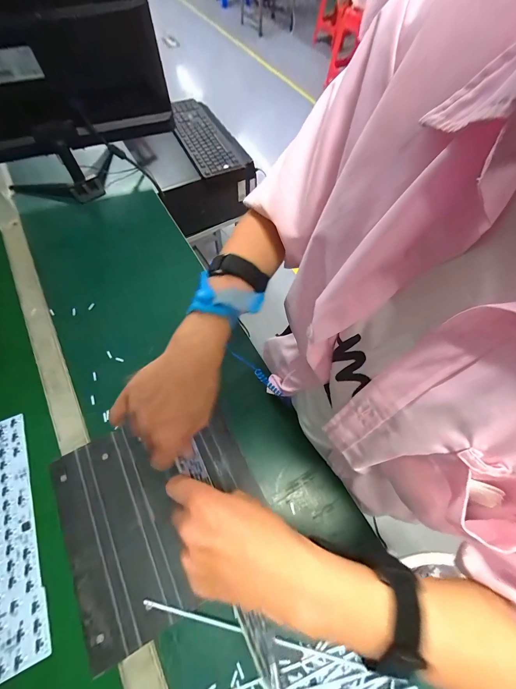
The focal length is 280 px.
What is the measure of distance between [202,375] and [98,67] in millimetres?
884

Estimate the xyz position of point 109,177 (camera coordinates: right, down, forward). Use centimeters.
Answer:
(-36.4, -41.0, 69.0)

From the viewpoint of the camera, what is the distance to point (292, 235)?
27.0cm

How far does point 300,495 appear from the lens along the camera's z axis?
1.325ft

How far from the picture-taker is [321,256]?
226 millimetres

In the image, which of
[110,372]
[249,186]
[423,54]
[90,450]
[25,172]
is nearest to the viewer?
[423,54]

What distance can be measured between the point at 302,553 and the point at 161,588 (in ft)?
0.909

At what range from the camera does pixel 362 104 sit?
19.1 centimetres

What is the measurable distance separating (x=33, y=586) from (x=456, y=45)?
2.095ft

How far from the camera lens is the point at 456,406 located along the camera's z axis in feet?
0.539

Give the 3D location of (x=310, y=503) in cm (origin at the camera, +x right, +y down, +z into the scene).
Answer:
(7.4, 22.6, 39.9)

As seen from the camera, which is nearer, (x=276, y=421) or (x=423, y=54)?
(x=423, y=54)

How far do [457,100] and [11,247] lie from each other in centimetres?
81.9

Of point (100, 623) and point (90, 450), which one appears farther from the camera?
point (90, 450)

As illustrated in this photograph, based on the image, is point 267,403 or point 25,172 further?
point 25,172

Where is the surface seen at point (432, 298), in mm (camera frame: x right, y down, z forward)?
(111, -29, 179)

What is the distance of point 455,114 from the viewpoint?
0.145 m

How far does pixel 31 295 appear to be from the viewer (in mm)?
554

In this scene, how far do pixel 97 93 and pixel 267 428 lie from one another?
0.980 metres

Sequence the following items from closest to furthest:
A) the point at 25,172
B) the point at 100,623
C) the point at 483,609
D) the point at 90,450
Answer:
1. the point at 483,609
2. the point at 100,623
3. the point at 90,450
4. the point at 25,172

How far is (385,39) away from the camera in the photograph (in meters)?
0.170

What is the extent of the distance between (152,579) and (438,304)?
0.431m

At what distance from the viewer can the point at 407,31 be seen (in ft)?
0.525
